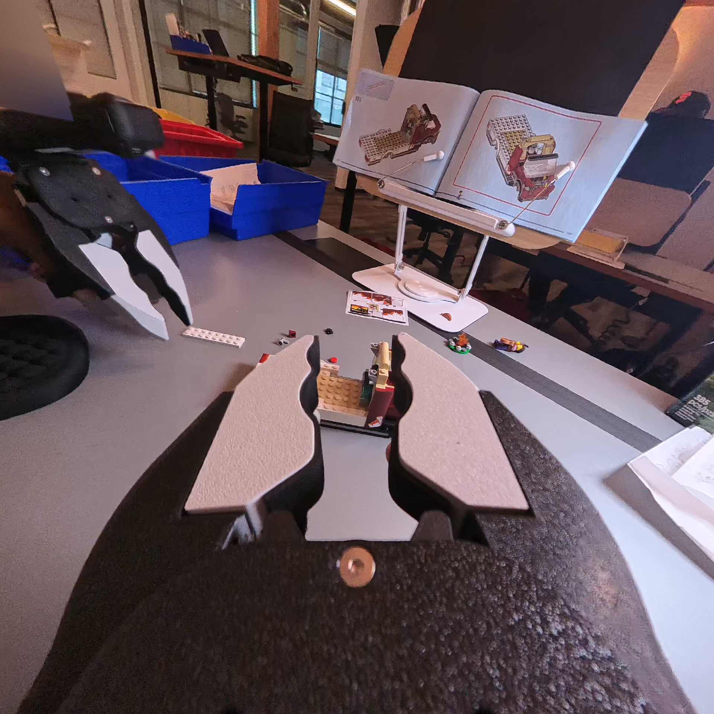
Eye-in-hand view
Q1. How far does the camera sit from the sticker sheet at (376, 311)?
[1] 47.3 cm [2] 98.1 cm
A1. [1] 47.3 cm

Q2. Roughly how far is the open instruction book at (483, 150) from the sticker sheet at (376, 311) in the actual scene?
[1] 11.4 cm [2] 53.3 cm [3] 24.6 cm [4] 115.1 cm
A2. [3] 24.6 cm

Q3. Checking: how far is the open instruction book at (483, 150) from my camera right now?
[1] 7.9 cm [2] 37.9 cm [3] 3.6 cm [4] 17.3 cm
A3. [2] 37.9 cm

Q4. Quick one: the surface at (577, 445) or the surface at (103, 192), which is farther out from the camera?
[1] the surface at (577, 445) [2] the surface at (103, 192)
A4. [1] the surface at (577, 445)

